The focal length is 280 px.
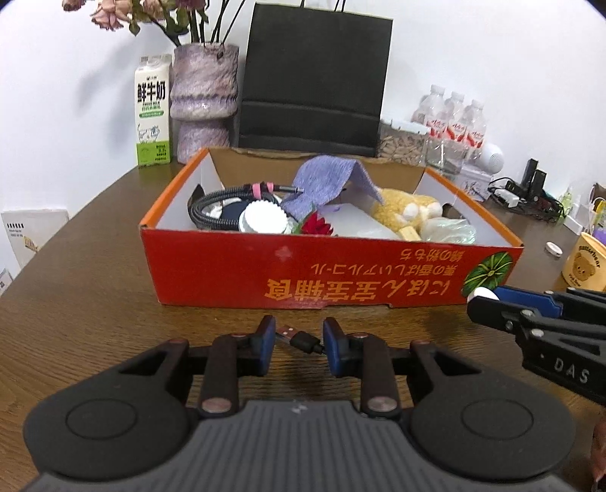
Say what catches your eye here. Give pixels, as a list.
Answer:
- black USB cable (299,340)

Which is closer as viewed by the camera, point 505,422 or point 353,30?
point 505,422

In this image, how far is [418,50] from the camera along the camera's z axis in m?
0.478

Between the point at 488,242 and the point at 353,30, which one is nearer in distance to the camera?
the point at 488,242

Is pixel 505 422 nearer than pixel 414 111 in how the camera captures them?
Yes

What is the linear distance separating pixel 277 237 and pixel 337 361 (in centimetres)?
9.6

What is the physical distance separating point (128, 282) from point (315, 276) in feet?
0.554

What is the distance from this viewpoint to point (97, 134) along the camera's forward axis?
21.23 inches

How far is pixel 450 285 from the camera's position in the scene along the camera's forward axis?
0.221 meters

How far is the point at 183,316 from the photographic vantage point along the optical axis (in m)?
0.200

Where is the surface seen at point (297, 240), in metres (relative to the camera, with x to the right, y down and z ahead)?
(-0.002, -0.008, 0.178)

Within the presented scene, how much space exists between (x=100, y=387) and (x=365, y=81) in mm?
534

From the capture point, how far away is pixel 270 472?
39 millimetres

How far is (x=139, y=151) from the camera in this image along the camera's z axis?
48.4 centimetres

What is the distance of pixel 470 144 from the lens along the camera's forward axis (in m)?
0.553

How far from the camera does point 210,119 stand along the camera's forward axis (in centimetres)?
45.5

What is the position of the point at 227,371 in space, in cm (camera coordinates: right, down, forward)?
(-2.1, 3.4, 7.4)

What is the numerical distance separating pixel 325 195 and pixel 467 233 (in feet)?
0.486
